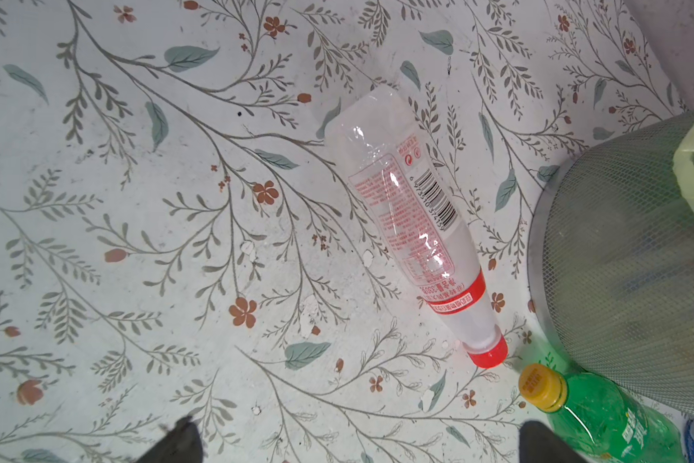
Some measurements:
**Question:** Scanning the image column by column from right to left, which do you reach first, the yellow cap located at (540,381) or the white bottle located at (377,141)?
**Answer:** The yellow cap.

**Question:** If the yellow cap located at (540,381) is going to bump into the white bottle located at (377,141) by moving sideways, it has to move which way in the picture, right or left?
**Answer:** Left.

